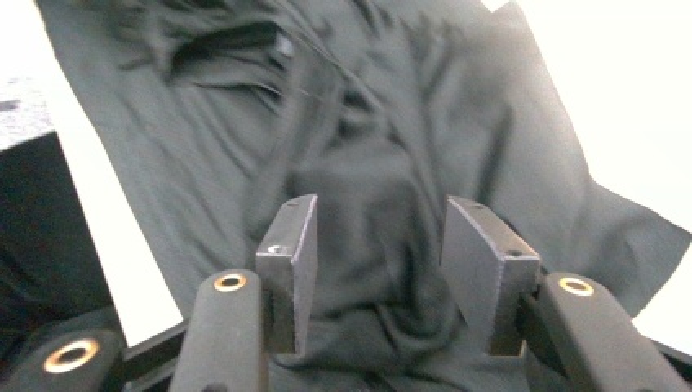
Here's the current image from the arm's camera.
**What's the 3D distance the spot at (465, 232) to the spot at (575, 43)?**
About 21.7 cm.

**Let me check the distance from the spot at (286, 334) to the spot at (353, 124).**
About 15.1 cm.

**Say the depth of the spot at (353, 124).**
About 20.7 cm.

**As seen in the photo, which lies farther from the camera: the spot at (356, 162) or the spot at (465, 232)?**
The spot at (356, 162).

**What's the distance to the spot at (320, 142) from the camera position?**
About 20.3 cm.

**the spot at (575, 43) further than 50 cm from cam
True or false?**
False.

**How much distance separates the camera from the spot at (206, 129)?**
About 21.0 cm.

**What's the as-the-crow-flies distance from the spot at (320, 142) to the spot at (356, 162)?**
About 2.4 cm.

